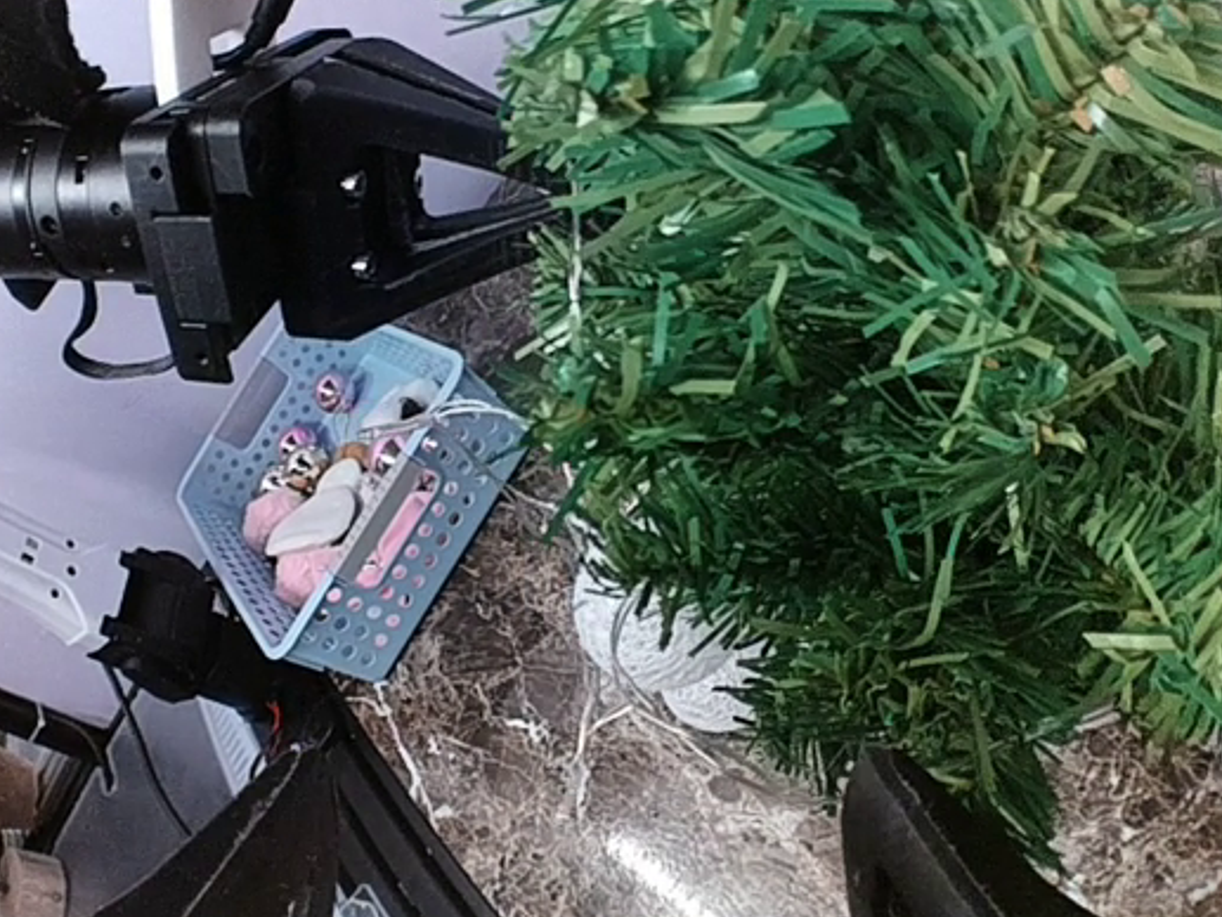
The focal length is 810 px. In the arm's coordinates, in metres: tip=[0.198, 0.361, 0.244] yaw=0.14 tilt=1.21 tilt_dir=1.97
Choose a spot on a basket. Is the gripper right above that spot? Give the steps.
Basket: at (355, 632)
Where the gripper would land: (954, 860)
Error right in the image ≈ -0.302 m
Error up in the image ≈ 0.153 m
Image right, in the arm's axes = (cos(yaw), sin(yaw)) = (cos(0.14), sin(0.14)) = (0.990, 0.140)
Image up, in the arm's axes = (-sin(yaw), cos(yaw)) = (-0.140, 0.990)
Move = error right × image right + error up × image up = -0.302 × (0.990, 0.140) + 0.153 × (-0.140, 0.990) = (-0.320, 0.109) m
Goal = tip + move = (0.198, 0.361) + (-0.320, 0.109) = (-0.122, 0.470) m
Length of the move = √((-0.320)² + 0.109²) = 0.338 m
Lined up (within 0.02 m)? 0.338 ≥ 0.02, so no
